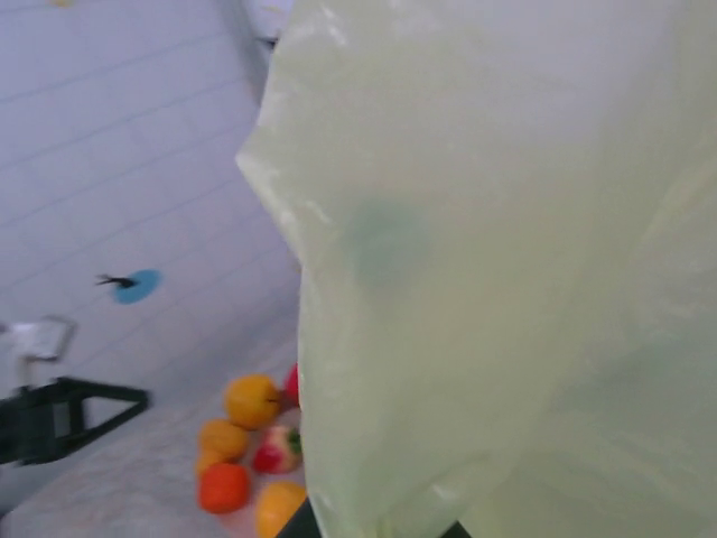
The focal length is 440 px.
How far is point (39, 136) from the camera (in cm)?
63.8
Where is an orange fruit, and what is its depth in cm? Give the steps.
Position in the image: (252, 397)
Opposite edges: (224, 402), (279, 402)
Size in the image = 279 - 224 = 55 px
Real size ~ 7.7 cm
Depth = focal length * real size / size in the image = 440 * 7.7 / 55 = 61.6 cm
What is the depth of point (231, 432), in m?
0.593
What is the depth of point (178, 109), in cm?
74.9
